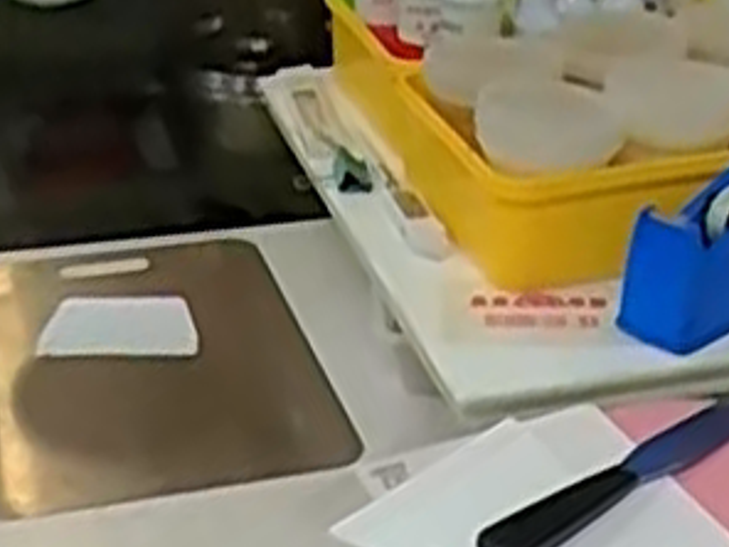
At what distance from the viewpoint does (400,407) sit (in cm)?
117.9

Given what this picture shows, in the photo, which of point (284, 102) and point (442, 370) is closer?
point (442, 370)

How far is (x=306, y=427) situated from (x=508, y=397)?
0.876 feet

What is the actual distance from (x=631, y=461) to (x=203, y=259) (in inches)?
25.71

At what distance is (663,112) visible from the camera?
1070 mm

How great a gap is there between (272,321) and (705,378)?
0.432m

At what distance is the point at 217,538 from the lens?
103.1 centimetres

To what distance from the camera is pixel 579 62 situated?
1081mm

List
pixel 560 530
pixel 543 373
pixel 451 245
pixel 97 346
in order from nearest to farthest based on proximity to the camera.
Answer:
pixel 560 530 → pixel 543 373 → pixel 451 245 → pixel 97 346

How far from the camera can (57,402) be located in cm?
122.2

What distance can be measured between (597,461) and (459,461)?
80mm

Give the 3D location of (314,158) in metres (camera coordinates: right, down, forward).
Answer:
(-0.043, -0.097, 1.265)

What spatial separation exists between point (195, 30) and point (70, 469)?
1475 mm

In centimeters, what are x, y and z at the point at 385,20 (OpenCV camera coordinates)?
(1.8, -21.7, 129.4)

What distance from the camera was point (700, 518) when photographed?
0.822 metres

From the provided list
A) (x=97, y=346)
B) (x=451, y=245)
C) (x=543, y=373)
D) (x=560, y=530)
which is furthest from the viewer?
(x=97, y=346)

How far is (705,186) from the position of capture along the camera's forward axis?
1.011 m

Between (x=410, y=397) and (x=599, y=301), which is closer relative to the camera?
(x=599, y=301)

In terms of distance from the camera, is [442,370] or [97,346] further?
[97,346]

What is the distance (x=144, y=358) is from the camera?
1.265 m

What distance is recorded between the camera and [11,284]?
1.401 meters

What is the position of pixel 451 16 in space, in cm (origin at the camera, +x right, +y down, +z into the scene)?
(7.1, -20.9, 122.3)

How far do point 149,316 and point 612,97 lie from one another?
45.9 centimetres
